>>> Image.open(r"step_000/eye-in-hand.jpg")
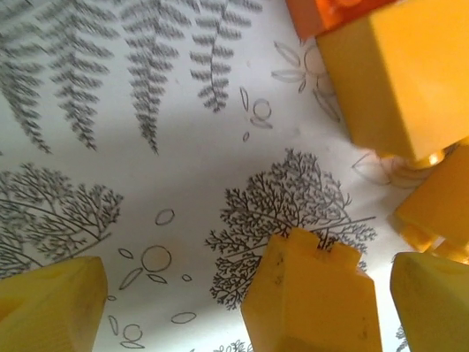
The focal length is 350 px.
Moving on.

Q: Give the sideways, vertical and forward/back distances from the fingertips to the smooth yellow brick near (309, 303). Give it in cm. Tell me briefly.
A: 1.6 cm to the right, 0.5 cm down and 0.7 cm back.
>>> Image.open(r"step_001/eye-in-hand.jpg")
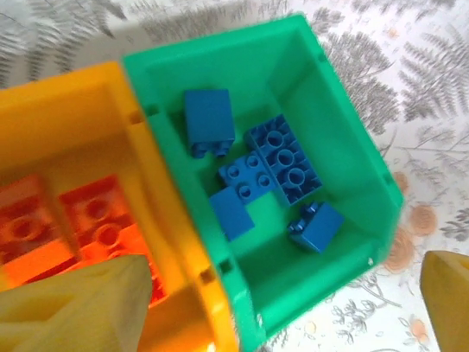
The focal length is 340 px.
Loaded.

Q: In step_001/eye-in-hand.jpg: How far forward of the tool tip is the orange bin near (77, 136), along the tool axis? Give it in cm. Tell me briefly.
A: 12.7 cm ahead.
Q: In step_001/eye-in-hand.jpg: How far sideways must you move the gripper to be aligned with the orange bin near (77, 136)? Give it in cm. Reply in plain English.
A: Roughly 13.3 cm to the left for the orange bin near (77, 136).
